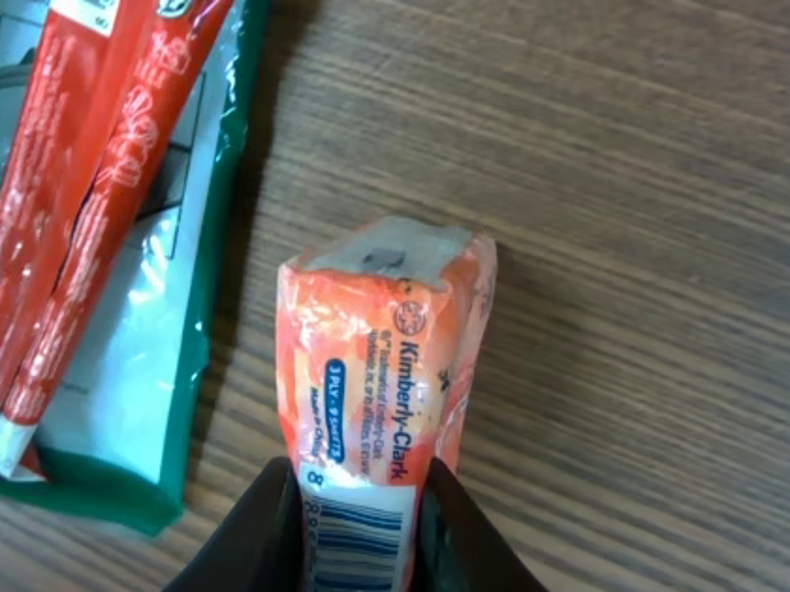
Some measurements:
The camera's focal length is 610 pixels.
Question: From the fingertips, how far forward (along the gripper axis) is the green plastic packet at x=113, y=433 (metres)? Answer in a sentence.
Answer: Only counting the approach direction, the green plastic packet at x=113, y=433 is forward of the fingertip plane by 0.043 m.

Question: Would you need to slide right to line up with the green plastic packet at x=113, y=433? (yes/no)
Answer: no

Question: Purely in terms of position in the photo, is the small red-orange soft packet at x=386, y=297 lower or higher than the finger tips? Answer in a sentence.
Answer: The small red-orange soft packet at x=386, y=297 is higher in the photo.

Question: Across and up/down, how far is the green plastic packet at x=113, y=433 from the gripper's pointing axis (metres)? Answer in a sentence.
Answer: To line the gripper up with the green plastic packet at x=113, y=433 in its own frame, it should move 0.058 m left and 0.026 m down.

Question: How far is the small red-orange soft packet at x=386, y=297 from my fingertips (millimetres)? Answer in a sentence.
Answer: Distance from the claw tips to the small red-orange soft packet at x=386, y=297 is estimated at 36 mm.

